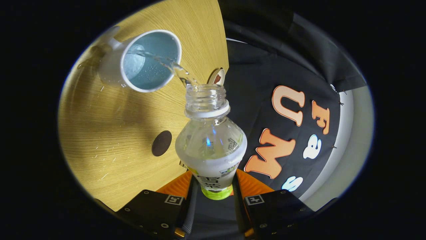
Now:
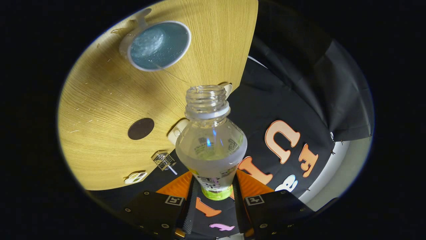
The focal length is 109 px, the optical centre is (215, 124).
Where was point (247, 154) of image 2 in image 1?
[264, 127]
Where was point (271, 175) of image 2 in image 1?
[293, 141]
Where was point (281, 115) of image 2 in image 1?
[278, 80]
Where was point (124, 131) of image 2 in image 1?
[148, 152]
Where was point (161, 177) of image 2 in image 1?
hidden
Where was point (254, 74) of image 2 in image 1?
[237, 52]
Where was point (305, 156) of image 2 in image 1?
[317, 113]
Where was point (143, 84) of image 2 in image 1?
[146, 103]
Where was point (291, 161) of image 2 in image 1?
[306, 121]
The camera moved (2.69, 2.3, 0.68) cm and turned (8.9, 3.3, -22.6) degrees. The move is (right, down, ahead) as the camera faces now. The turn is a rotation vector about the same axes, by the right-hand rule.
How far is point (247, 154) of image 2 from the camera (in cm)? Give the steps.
Match in image 1: (264, 127)
Lens distortion: too large to triangulate
Estimated depth ≈ 65.5 cm
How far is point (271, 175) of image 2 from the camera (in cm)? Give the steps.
Match in image 1: (293, 141)
Lens distortion: too large to triangulate
Estimated depth ≈ 61.3 cm
